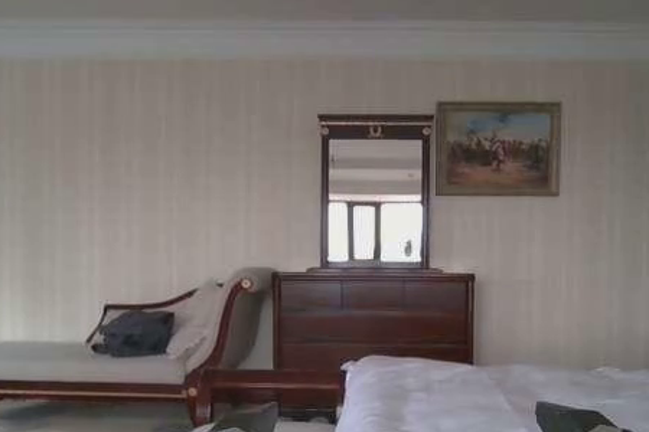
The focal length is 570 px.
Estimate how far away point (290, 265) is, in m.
3.71
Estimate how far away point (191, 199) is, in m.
3.71
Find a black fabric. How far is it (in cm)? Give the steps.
Position in the image: (139, 333)
Edge pixels: (103, 334), (170, 334)
Size in pixels = 170 − 103 = 67 px
Actual size ≈ 36.9 cm
Distance = focal length × actual size ÷ size in pixels = 570 × 36.9 ÷ 67 = 313.9 cm
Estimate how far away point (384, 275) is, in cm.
324.8
